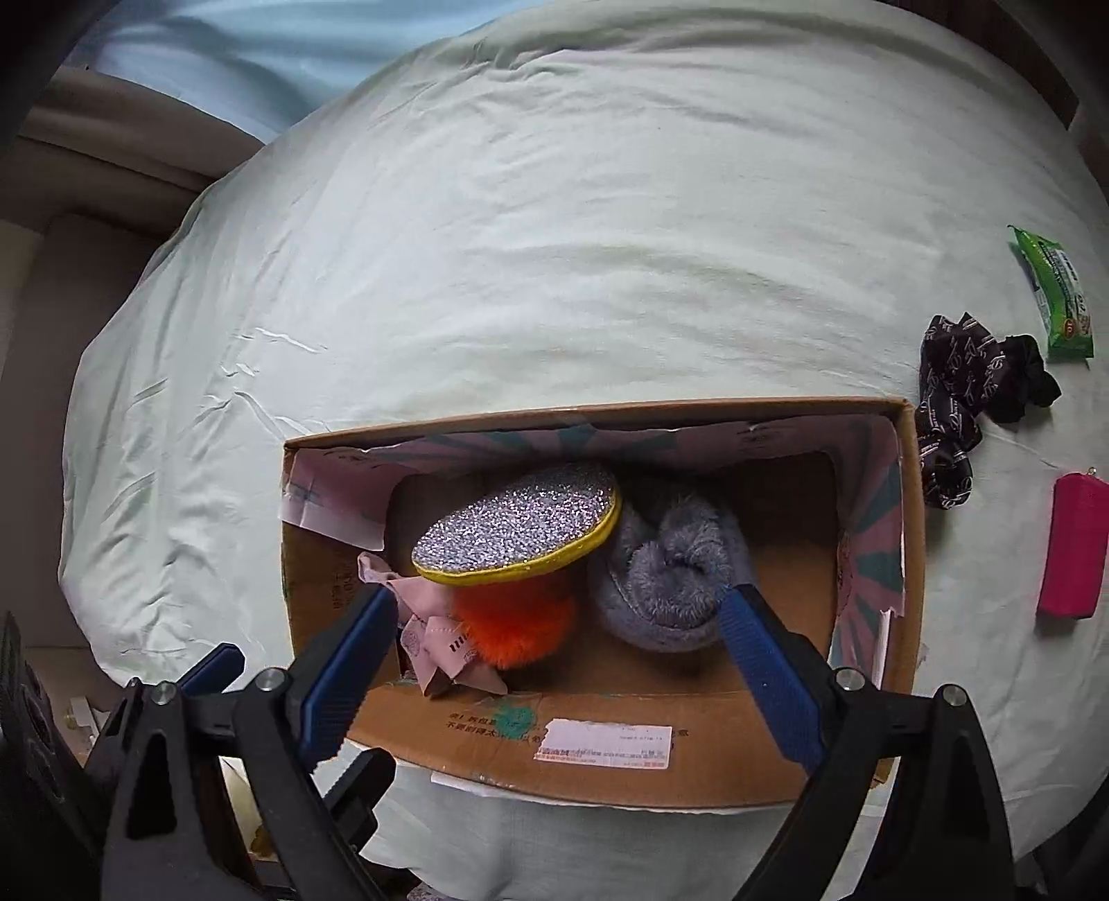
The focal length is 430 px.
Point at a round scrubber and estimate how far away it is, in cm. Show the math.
Position in the image: (548, 518)
Endpoints: (428, 579), (616, 485)
Span in pixels = √((616 - 428)² + (579 - 485)²) = 210 px
True span ≈ 9.1 cm
Depth = focal length · true span / span in pixels = 430 · 9.1 / 210 = 18.6 cm
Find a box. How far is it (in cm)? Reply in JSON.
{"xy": [726, 762], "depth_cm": 13.4}
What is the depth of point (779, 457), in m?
0.20
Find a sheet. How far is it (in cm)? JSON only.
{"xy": [610, 202], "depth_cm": 24.4}
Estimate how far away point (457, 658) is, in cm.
19.4
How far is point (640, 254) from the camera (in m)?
0.23
